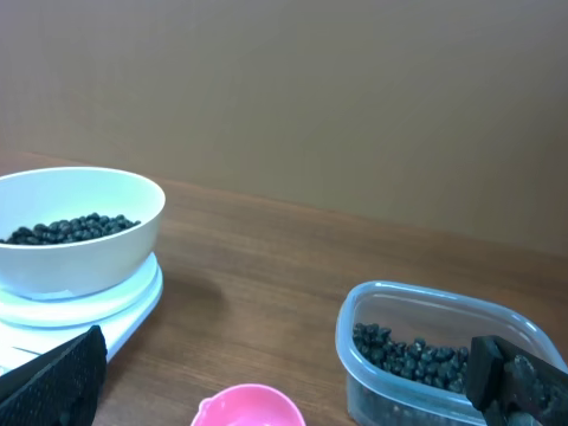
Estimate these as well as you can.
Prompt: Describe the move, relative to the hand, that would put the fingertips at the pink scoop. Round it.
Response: left: 3 centimetres / down: 15 centimetres / forward: 11 centimetres

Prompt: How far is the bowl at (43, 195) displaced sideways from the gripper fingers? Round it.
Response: left: 26 centimetres

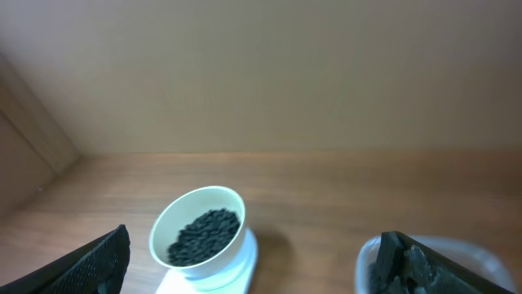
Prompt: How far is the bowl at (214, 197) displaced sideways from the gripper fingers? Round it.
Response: left: 9 centimetres

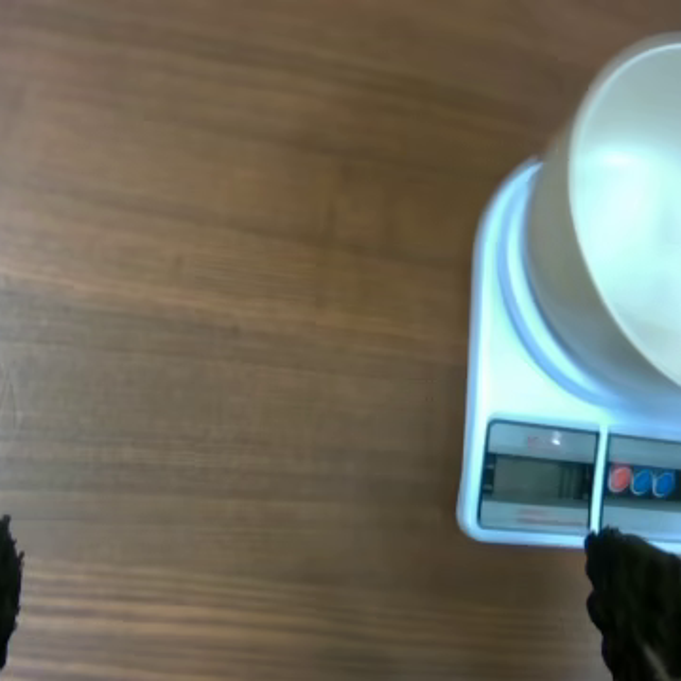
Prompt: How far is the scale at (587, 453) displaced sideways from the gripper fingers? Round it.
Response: right: 14 centimetres

